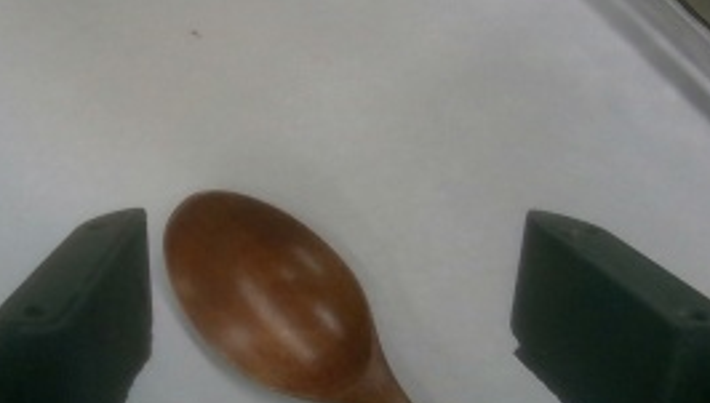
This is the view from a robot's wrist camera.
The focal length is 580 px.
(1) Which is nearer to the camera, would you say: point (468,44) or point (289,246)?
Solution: Point (289,246).
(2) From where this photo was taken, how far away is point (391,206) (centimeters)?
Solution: 17.8 centimetres.
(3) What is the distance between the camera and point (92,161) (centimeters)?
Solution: 16.9 centimetres.
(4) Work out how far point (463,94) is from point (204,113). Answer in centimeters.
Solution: 8.2 centimetres.
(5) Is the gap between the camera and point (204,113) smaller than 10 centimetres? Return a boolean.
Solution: False
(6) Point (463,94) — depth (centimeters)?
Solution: 19.0 centimetres.
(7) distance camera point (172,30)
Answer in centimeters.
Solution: 18.3 centimetres.
